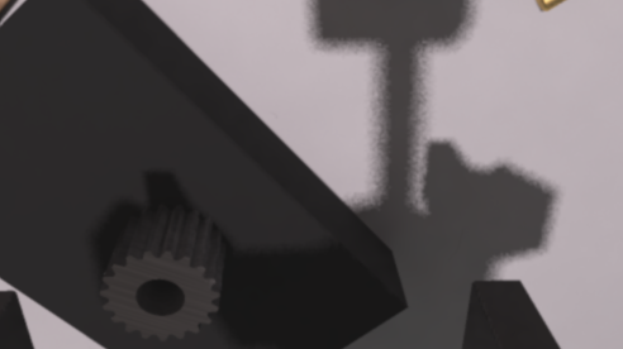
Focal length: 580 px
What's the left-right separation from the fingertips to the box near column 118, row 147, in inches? 1.8 inches left.
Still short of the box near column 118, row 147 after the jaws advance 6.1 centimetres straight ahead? Yes.
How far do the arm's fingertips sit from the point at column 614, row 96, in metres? 0.173 metres.
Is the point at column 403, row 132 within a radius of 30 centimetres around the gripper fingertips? Yes.
